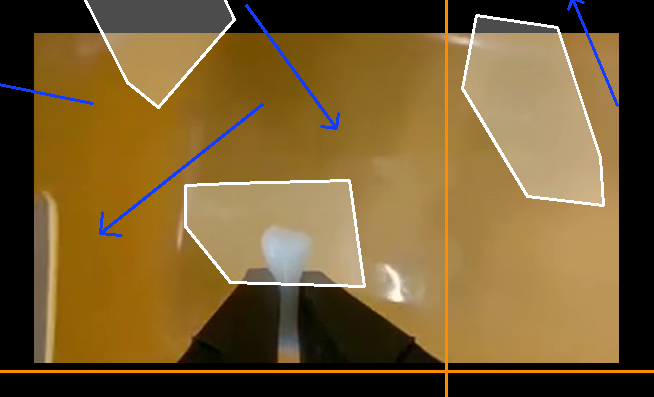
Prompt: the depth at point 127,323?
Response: 141 millimeters

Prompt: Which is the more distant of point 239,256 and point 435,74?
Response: point 239,256

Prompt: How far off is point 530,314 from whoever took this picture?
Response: 159 millimeters

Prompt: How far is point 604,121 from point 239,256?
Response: 92 millimeters

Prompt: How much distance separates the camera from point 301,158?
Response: 141 millimeters

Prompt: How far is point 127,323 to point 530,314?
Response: 106 millimeters

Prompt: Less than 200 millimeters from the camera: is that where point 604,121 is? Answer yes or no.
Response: yes

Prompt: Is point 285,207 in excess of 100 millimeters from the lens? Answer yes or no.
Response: yes

